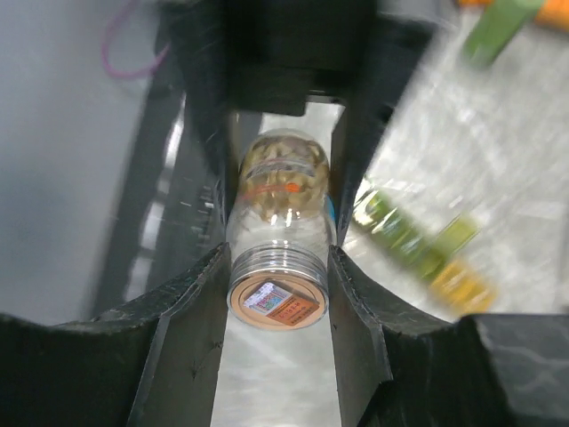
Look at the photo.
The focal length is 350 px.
From the camera's point of view, which is nearer: the surface at (244, 24) or the surface at (107, 174)?
A) the surface at (244, 24)
B) the surface at (107, 174)
A
If I'm looking through this camera, how far away is the containers at (417, 250)?
A) 15 inches
B) 27 inches
C) 9 inches
D) 5 inches
A
Kindly provide the distance between the containers at (417, 250) and the surface at (14, 269).
A) 31 inches
B) 18 inches
C) 6 inches
D) 11 inches
B
What's the camera's distance to the surface at (141, 324)?
A) 2 inches
B) 3 inches
B
what's the real distance the surface at (107, 174) to the surface at (281, 344)
A) 11 inches
B) 6 inches
A
Where along the depth axis is the surface at (14, 269), counting from the camera?
A) 16 inches
B) 8 inches
A
